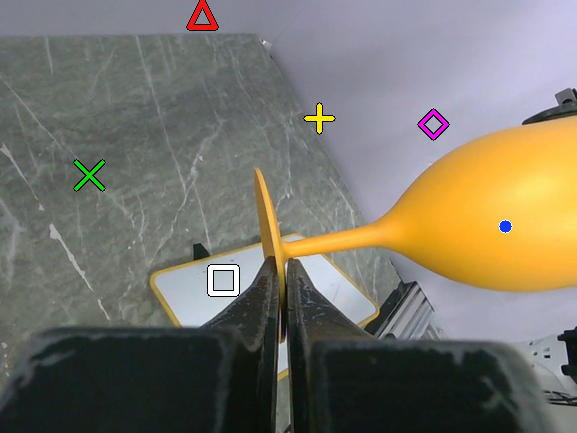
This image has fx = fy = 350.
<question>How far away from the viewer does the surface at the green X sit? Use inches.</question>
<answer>About 19.5in.</answer>
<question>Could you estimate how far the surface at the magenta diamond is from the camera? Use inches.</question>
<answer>About 28.9in.</answer>
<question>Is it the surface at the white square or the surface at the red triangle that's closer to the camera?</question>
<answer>The surface at the white square.</answer>
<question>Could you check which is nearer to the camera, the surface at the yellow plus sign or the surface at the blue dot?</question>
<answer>The surface at the blue dot.</answer>
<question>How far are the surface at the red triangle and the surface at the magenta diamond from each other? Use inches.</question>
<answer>About 20.2in.</answer>
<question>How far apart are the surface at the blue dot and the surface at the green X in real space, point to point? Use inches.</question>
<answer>About 20.3in.</answer>
